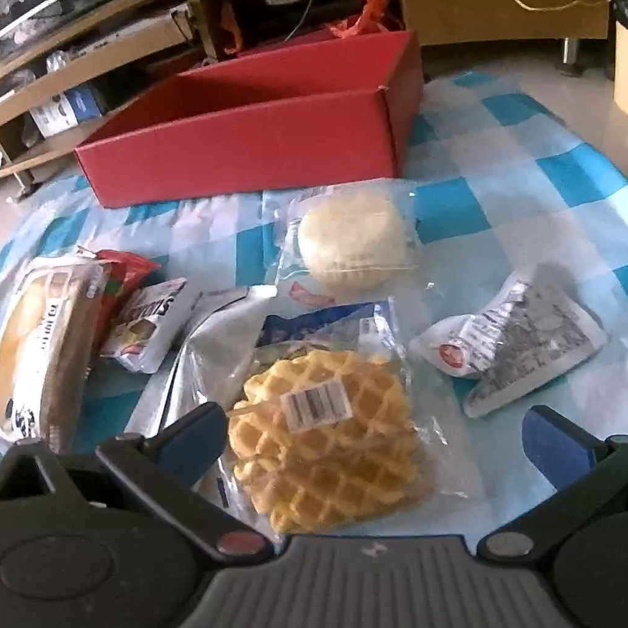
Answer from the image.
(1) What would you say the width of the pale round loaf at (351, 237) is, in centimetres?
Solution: 5.7 cm.
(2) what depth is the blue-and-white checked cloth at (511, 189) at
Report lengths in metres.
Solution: 0.295 m.
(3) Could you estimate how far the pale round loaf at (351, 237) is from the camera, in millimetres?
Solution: 234 mm.
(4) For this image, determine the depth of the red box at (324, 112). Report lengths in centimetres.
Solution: 27.2 cm.
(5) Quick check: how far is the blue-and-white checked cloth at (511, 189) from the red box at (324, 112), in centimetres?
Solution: 13.4 cm.
